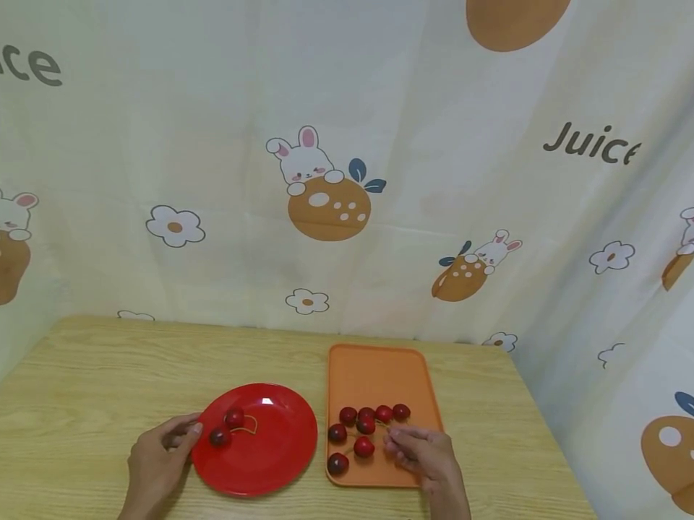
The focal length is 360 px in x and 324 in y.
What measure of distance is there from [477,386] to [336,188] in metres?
0.556

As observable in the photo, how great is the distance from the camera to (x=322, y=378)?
0.712 meters

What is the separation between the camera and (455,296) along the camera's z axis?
30.49 inches

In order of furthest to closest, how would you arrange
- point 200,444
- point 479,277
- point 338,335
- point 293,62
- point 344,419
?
point 338,335 → point 479,277 → point 344,419 → point 200,444 → point 293,62

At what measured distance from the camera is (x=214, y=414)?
0.583 metres

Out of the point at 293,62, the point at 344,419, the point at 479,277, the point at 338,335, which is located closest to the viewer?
the point at 293,62

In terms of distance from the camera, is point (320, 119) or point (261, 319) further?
point (261, 319)

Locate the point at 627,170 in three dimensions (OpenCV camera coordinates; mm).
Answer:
(487, -173, 603)

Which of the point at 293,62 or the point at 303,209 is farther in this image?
the point at 303,209

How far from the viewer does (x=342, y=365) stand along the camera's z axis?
745 millimetres

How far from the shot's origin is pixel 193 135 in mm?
491

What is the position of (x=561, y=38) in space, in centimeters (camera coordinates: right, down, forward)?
(27.3, -31.4, 44.4)

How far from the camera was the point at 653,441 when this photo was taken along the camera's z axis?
52.0 centimetres

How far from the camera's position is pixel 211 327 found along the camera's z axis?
2.626ft

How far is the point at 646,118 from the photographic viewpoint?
554mm

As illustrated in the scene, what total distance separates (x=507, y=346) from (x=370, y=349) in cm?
37.3

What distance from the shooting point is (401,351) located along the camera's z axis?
811 millimetres

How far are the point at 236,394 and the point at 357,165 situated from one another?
44.7 centimetres

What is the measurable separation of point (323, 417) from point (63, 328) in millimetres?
549

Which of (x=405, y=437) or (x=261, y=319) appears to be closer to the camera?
(x=405, y=437)

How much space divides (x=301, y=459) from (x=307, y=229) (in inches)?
16.51

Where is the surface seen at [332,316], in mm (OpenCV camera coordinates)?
(-30, 137, 776)

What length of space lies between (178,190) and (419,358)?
0.609 metres
